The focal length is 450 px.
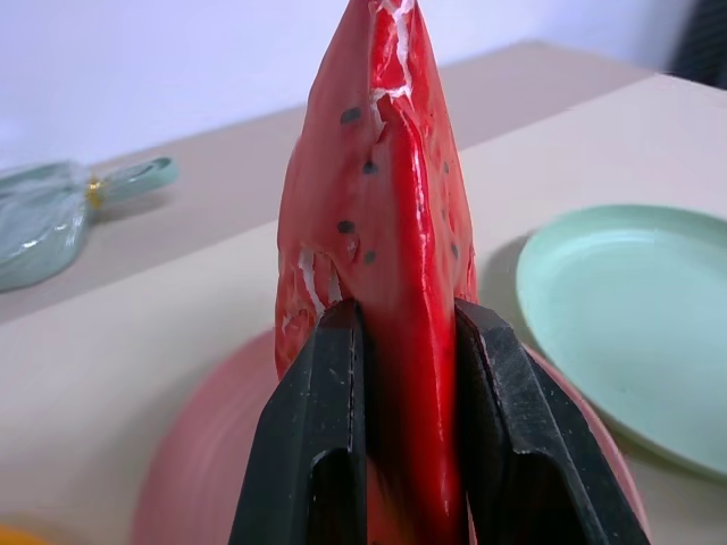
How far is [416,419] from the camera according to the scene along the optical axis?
6.6cm

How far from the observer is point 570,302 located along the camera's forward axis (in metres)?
0.29

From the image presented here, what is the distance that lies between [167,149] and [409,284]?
1.703 ft

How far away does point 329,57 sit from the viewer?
0.09 metres

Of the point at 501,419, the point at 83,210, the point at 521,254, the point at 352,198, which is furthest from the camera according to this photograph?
the point at 83,210

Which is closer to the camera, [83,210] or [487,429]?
[487,429]

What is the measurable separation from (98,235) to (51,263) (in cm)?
4.2

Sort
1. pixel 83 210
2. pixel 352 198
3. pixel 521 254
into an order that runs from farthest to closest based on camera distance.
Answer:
pixel 83 210 → pixel 521 254 → pixel 352 198

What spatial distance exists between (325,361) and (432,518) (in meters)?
0.03

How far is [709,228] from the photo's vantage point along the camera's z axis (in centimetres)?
31.4

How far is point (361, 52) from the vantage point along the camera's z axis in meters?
0.08

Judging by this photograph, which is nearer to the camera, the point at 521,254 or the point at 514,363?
the point at 514,363

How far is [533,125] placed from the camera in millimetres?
504

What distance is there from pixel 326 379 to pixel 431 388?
15 millimetres

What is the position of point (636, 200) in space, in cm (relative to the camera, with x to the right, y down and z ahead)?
(23.2, -6.4, 37.9)

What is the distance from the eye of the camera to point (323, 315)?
3.21 inches

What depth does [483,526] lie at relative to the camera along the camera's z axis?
2.41 inches

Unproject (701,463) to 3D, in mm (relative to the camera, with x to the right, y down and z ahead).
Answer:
(148, 84, 195)

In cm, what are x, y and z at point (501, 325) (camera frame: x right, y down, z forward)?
(2.3, 0.8, 7.5)

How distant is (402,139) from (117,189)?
41.3 centimetres

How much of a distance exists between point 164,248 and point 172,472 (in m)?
0.20

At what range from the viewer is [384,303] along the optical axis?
0.239ft

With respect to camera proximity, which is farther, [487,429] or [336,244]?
[336,244]
